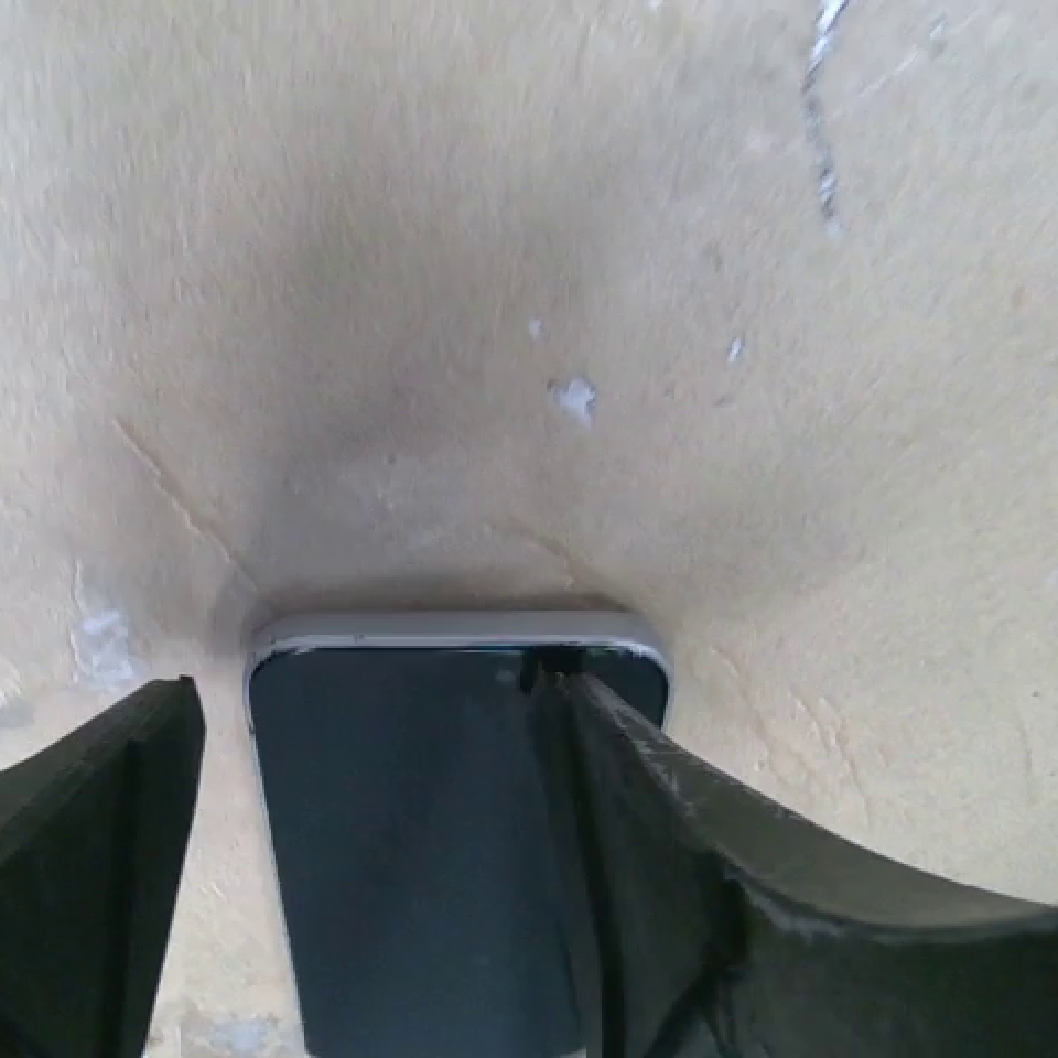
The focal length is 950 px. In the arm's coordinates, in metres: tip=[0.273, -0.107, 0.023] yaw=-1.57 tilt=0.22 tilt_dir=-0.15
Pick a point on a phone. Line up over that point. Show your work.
Phone: pixel (386, 693)
Going straight down, the gripper lands at: (374, 675)
Gap right in the picture ≈ 0.002 m
Gap up in the picture ≈ -0.004 m
Picture right, in the arm's axes = (cos(yaw), sin(yaw)) = (cos(-1.57), sin(-1.57)) = (0.001, -1.000)
Picture up, in the arm's axes = (-sin(yaw), cos(yaw)) = (1.000, 0.001)
Move = gap right × picture right + gap up × picture up = 0.002 × (0.001, -1.000) + (-0.004) × (1.000, 0.001) = (-0.004, -0.002) m
Target = tip + move = (0.273, -0.107) + (-0.004, -0.002) = (0.269, -0.109) m
Distance to move = √((-0.004)² + (-0.002)²) = 0.004 m
Lined up to begin with (within 0.02 m)? 0.004 < 0.02, so yes
